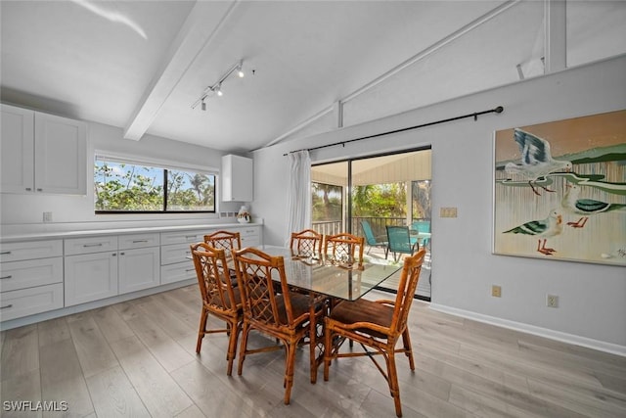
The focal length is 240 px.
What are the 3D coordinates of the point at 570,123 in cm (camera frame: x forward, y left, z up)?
(207, -226, 75)

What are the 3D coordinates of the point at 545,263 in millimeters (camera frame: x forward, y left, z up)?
(2203, -2163, -510)

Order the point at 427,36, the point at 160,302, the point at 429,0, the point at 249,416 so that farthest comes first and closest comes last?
the point at 160,302
the point at 427,36
the point at 429,0
the point at 249,416

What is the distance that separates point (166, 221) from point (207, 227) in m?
0.78

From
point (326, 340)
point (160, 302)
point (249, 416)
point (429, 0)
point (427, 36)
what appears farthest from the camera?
point (160, 302)

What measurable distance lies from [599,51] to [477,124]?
1.32 metres

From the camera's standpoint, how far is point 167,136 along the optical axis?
390cm

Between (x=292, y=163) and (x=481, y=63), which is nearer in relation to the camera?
(x=481, y=63)

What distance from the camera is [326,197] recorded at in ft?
13.7

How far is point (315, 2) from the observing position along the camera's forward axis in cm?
206

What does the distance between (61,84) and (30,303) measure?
2.28 meters

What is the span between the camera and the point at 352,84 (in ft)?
10.5

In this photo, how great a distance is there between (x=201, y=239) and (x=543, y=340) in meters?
4.22

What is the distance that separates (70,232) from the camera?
285cm

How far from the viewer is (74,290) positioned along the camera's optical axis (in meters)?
2.61

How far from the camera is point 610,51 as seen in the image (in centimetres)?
237

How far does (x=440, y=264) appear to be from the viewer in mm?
2754

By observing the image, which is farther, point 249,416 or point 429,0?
point 429,0

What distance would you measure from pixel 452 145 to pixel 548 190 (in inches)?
37.0

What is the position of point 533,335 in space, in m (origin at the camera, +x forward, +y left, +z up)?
(2.22, -2.07, -1.18)

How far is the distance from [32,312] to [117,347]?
1.19 m

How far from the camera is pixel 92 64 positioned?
2.32 meters

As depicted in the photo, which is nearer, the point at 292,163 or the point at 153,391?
the point at 153,391
